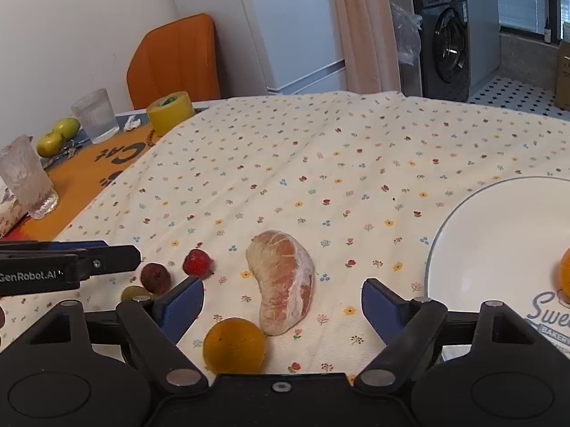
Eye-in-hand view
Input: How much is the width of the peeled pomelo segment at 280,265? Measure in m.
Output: That'd be about 0.041m.
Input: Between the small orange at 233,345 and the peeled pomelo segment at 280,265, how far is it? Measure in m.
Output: Close to 0.072m.
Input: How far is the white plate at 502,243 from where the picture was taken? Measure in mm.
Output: Maybe 199mm.
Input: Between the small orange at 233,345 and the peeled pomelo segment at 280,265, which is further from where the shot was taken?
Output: The peeled pomelo segment, I'd say.
